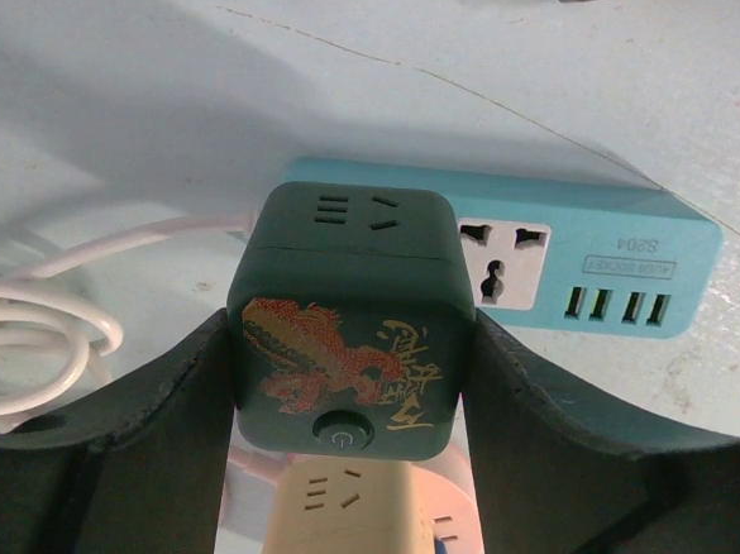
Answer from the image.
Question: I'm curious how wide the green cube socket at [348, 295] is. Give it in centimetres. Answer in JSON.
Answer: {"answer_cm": 5.4}

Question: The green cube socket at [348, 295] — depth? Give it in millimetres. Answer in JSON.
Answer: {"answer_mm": 118}

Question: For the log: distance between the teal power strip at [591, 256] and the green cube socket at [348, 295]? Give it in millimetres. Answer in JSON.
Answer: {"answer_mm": 111}

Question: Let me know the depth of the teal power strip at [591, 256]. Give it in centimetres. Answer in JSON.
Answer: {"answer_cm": 19.0}

